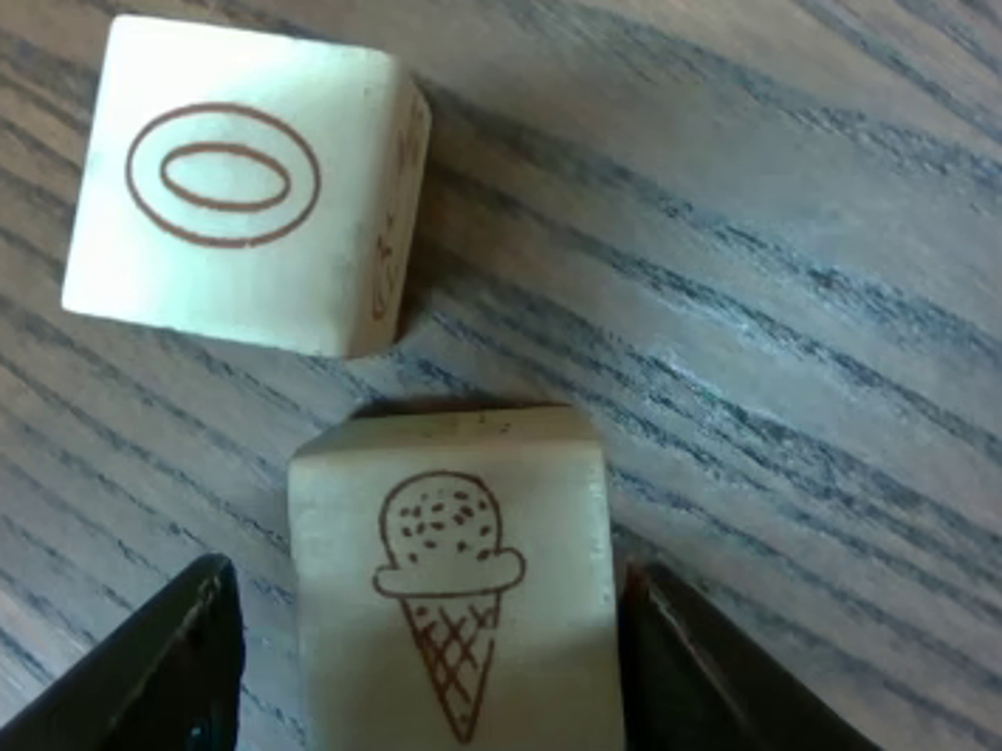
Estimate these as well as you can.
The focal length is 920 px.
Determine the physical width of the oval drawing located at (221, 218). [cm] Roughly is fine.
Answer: 2cm
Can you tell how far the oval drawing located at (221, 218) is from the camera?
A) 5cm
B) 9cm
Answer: B
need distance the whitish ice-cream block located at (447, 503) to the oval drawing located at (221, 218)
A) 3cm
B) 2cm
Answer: A
